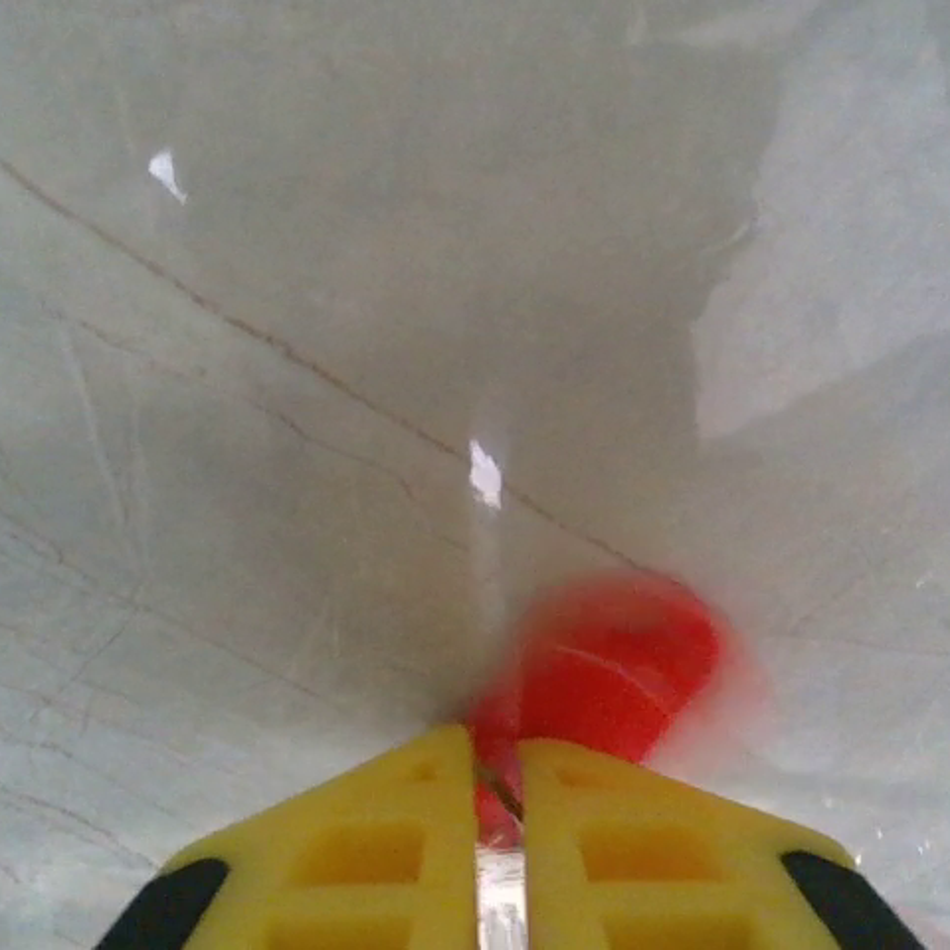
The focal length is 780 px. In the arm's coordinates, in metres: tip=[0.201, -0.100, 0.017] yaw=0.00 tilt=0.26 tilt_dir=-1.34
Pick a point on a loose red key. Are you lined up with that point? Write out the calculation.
Loose red key: pixel (624, 673)
Spot straight below the gripper: (496, 729)
Offset right in the image ≈ 0.015 m
Offset up in the image ≈ 0.011 m
Image right, in the arm's axes = (cos(yaw), sin(yaw)) = (cos(0.00), sin(0.00)) = (1.000, 0.000)
Image up, in the arm's axes = (-sin(yaw), cos(yaw)) = (0.000, 1.000)
Move = offset right × image right + offset up × image up = 0.015 × (1.000, 0.000) + 0.011 × (0.000, 1.000) = (0.015, 0.011) m
Goal = tip + move = (0.201, -0.100) + (0.015, 0.011) = (0.216, -0.089) m
Distance to move = √(0.015² + 0.011²) = 0.019 m
Lined up (within 0.02 m)? 0.019 < 0.02, so yes
